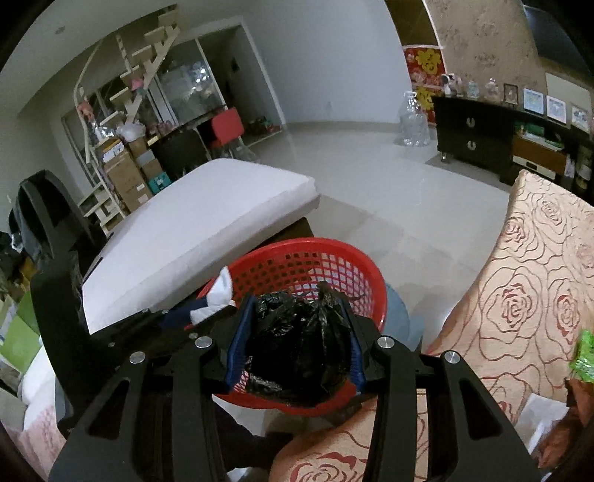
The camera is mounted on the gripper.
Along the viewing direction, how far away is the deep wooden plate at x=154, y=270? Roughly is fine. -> I'd need a view that shows the deep wooden plate, and this one doesn't.
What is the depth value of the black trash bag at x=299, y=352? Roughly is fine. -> I'd estimate 0.1 meters.
